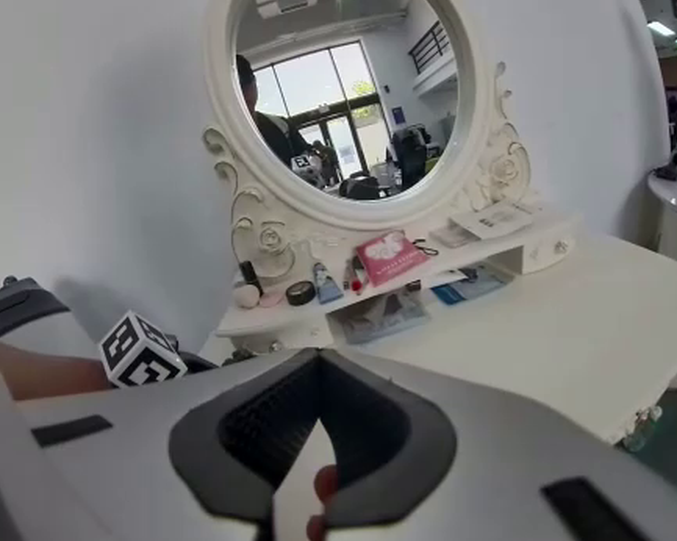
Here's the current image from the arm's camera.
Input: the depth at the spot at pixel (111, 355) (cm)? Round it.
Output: 19 centimetres.
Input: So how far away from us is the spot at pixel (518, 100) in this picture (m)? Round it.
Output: 0.36 metres.
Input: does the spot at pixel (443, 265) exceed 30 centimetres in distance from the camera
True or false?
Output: True.
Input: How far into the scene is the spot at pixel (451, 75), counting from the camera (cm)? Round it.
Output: 336 centimetres.
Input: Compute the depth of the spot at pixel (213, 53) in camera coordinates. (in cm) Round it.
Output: 27 centimetres.
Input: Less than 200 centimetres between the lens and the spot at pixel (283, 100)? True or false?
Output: False.
